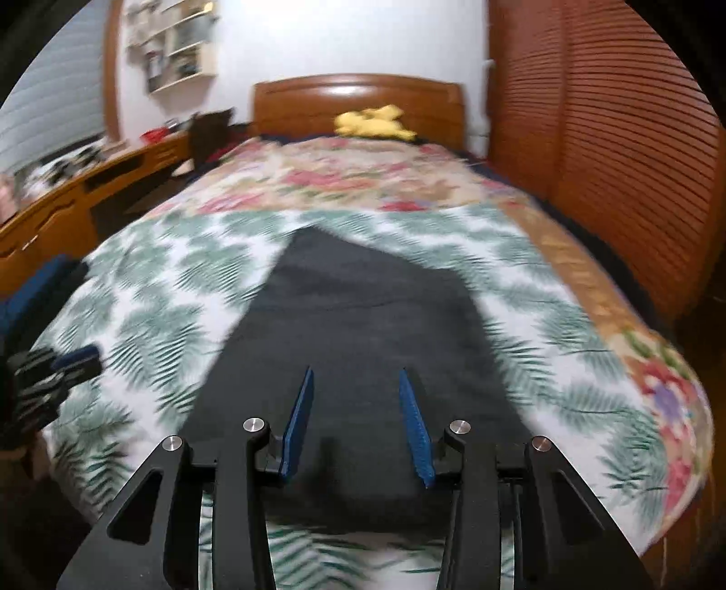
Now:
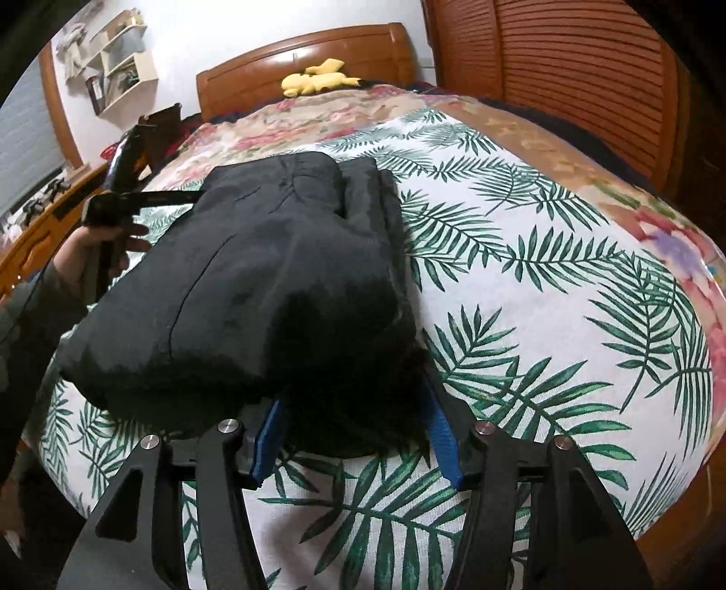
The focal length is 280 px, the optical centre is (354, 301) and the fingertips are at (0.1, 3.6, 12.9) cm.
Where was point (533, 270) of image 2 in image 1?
[569, 417]
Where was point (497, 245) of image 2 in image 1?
[549, 391]
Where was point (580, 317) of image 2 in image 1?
[592, 455]
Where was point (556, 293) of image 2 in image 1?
[580, 437]
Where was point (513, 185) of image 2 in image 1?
[564, 328]
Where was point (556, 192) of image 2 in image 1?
[594, 342]
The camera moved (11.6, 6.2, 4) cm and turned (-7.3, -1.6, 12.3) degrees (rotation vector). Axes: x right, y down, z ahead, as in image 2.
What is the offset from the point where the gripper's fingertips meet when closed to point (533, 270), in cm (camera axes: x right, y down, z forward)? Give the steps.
Match in image 1: (569, 417)
Lens distortion: too large to triangulate
Estimated depth ≈ 16.2 cm
Right of the camera ≈ 12.3 cm
Down from the camera ≈ -2.1 cm
From the fingertips = (right, down, depth) - fingertips = (12.3, -2.1, 16.2) - (0.1, 3.6, 12.9) = (12.2, -5.7, 3.3) cm
If I closed now, would that point be between the fingertips? no
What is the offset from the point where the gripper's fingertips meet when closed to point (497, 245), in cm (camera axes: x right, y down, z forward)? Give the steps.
Match in image 1: (549, 391)
Lens distortion: too large to triangulate
Estimated depth ≈ 19.4 cm
Right of the camera ≈ 11.1 cm
Down from the camera ≈ -4.3 cm
From the fingertips = (right, down, depth) - fingertips = (11.1, -4.3, 19.4) - (0.1, 3.6, 12.9) = (11.0, -7.9, 6.5) cm
If I closed now, would that point be between the fingertips? no
